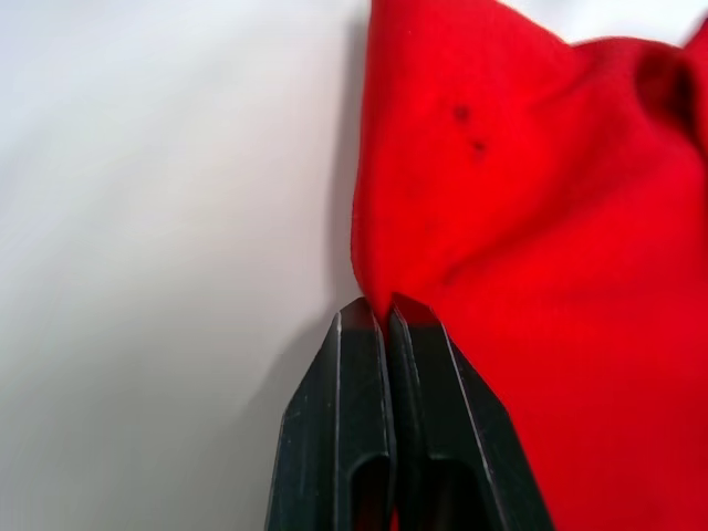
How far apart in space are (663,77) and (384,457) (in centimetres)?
17.3

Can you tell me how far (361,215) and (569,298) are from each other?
5.8cm

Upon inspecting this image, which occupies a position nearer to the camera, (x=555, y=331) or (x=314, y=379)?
(x=314, y=379)

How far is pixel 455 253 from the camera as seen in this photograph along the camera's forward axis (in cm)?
10.8

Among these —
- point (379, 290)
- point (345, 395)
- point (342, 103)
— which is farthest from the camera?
point (342, 103)

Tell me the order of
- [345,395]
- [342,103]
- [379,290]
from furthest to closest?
[342,103]
[379,290]
[345,395]

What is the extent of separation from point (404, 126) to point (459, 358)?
0.220 ft

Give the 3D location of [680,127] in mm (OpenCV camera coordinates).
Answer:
(113, -47, 148)

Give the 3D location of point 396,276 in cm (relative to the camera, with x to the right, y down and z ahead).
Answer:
(0.9, 0.3, 9.6)

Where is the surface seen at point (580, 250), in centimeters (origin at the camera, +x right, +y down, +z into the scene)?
(6.1, -0.3, 11.6)

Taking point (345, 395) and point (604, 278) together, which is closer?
point (345, 395)

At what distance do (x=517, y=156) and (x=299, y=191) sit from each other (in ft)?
0.210

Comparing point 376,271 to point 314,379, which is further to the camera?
point 376,271

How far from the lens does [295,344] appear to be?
0.100m

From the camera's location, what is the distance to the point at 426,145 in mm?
115

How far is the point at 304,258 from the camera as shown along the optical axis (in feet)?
0.353

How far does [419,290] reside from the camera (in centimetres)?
10.0

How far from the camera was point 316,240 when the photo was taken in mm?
110

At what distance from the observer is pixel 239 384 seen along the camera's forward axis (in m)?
0.094

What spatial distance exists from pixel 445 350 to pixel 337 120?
0.268 ft

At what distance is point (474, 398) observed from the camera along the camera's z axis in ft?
0.210

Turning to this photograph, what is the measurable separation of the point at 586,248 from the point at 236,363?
0.095 metres

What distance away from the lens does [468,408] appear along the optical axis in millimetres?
62
